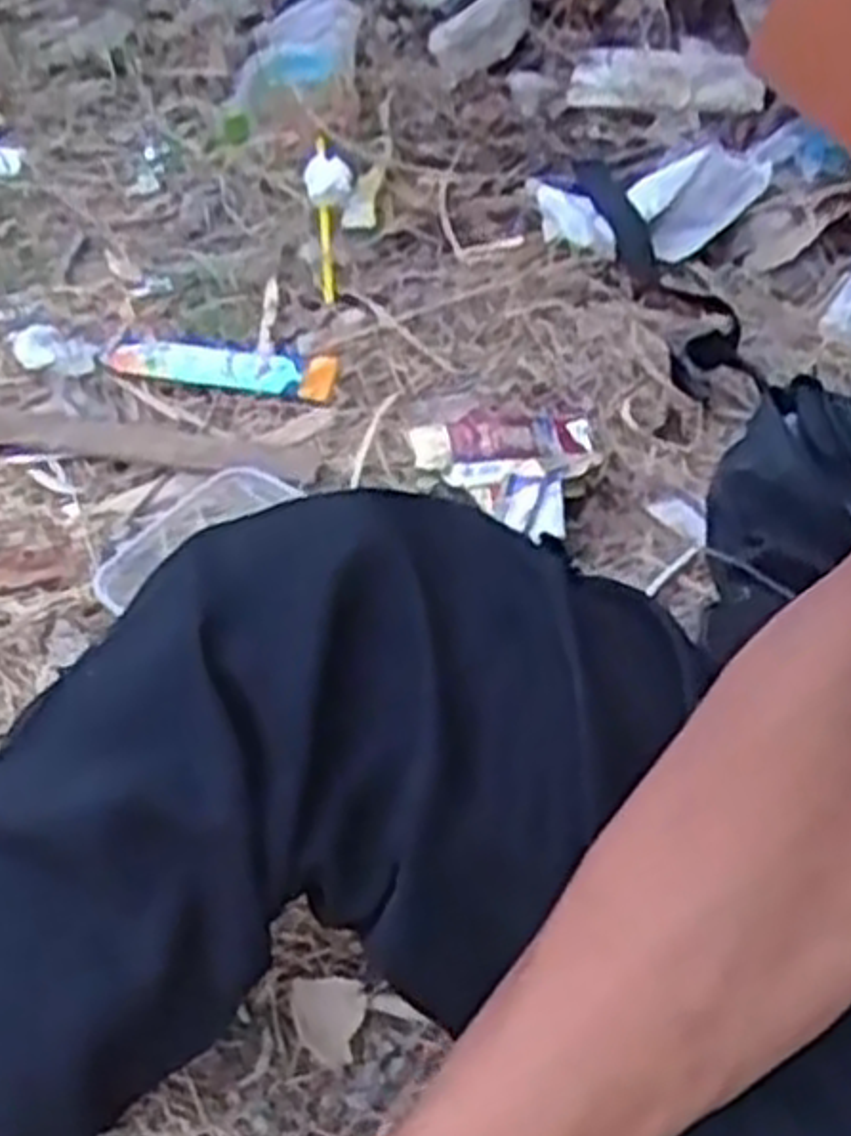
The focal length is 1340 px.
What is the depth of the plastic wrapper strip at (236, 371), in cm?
81.9
